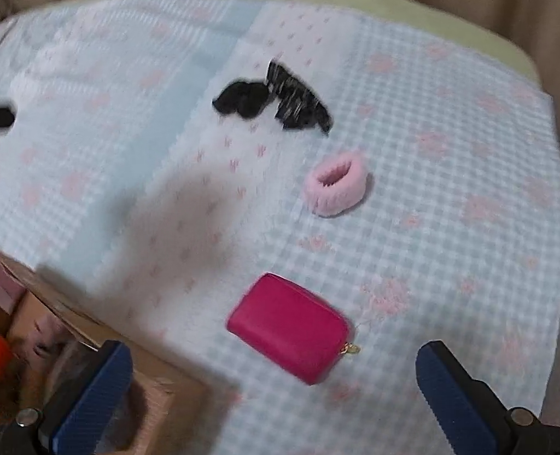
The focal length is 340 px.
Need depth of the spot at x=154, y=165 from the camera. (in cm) Approx. 41.1 centimeters.
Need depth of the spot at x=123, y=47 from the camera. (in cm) Approx. 53.7 centimeters.
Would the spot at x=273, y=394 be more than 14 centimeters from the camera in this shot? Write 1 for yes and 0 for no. 1
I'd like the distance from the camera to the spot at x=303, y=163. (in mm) Approx. 390 millimeters.
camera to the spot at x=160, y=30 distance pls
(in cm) Approx. 54.2 centimeters.
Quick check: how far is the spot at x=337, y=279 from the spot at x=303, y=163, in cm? Approx. 14.4 centimeters.
